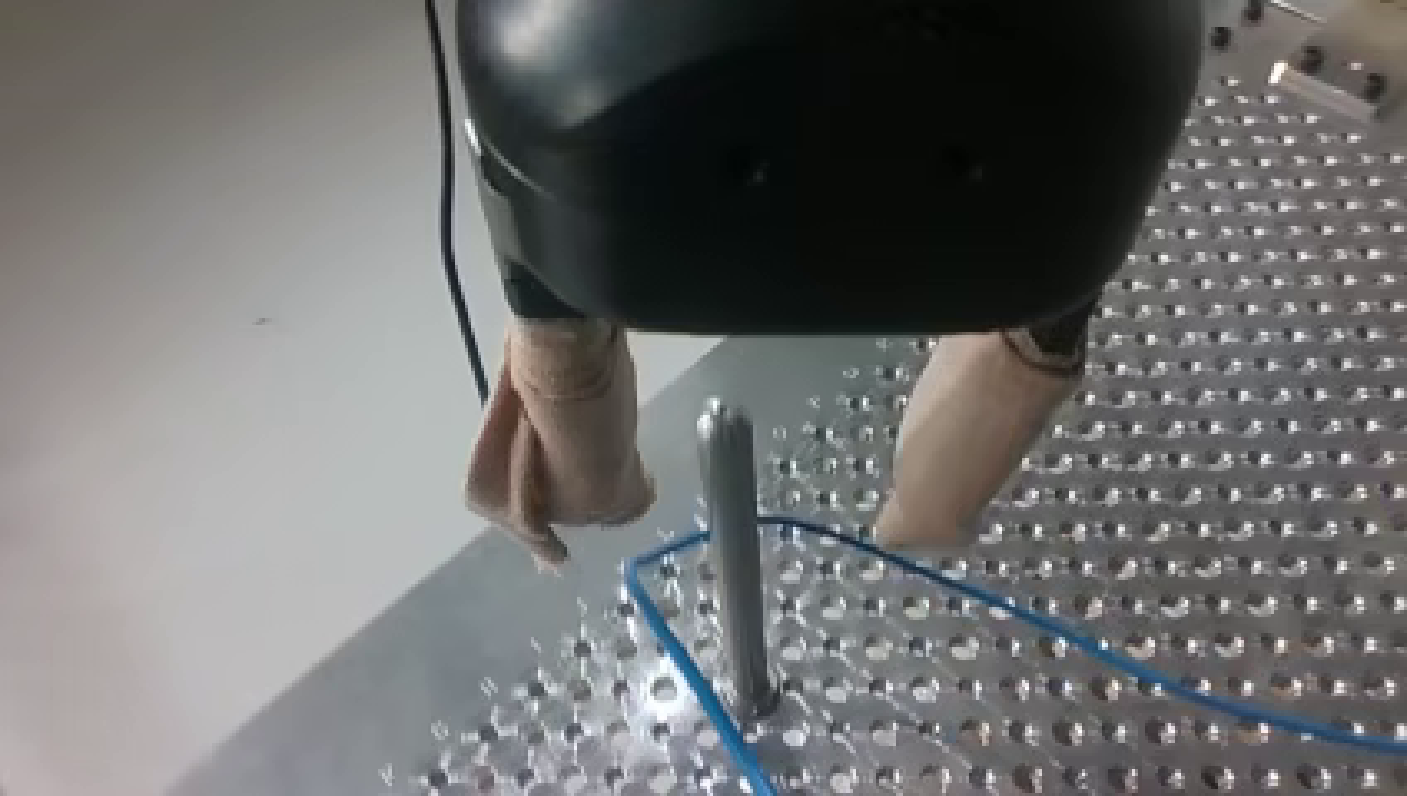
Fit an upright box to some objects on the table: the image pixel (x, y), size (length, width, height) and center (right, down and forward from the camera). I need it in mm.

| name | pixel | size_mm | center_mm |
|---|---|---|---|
| metal rod | [725, 432] | [15, 13, 156] | [11, 53, 264] |

